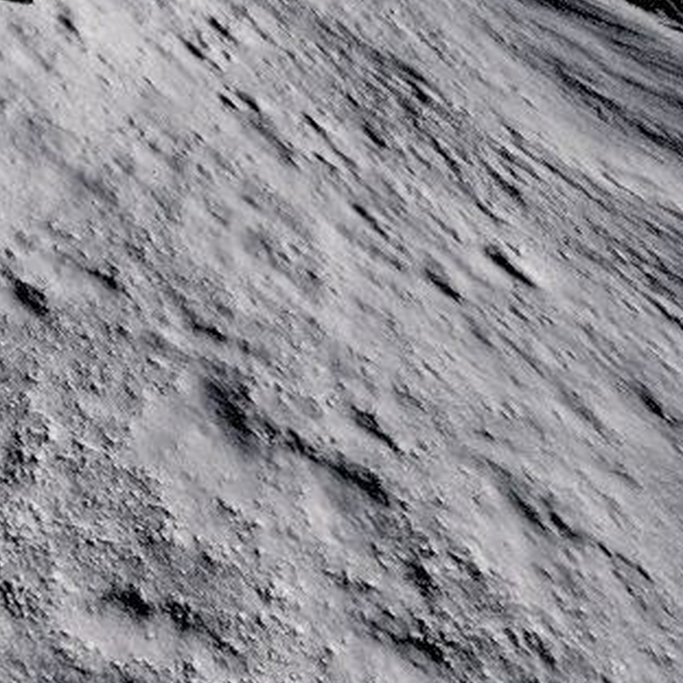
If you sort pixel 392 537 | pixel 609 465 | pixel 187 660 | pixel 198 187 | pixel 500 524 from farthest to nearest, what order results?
1. pixel 198 187
2. pixel 609 465
3. pixel 500 524
4. pixel 392 537
5. pixel 187 660

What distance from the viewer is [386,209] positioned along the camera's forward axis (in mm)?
15593

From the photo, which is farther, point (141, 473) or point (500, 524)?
point (500, 524)

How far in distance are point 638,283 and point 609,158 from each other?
1460 cm

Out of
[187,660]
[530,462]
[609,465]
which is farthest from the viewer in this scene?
[609,465]

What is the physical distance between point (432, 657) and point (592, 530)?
151 inches

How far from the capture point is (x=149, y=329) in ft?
29.4

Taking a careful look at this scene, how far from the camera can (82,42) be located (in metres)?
14.6

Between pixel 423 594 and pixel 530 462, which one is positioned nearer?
pixel 423 594

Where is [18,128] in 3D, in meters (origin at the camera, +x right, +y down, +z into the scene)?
(-4.41, -2.90, 11.17)

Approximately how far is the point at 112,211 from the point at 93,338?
9.37 feet

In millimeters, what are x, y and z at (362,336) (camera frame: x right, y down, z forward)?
(376, -42, 11042)

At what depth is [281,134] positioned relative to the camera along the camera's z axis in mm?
16079

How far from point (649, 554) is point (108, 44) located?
44.8 feet

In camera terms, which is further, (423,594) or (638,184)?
(638,184)

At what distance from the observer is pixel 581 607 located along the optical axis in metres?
8.04

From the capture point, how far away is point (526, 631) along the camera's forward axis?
7.40 m

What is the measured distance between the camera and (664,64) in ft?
228

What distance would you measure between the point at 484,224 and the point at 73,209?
10.4m

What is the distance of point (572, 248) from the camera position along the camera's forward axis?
19428mm

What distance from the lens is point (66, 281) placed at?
29.5 feet

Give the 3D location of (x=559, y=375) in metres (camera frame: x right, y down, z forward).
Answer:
(4.16, 0.66, 12.88)

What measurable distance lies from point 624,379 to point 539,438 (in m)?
4.32
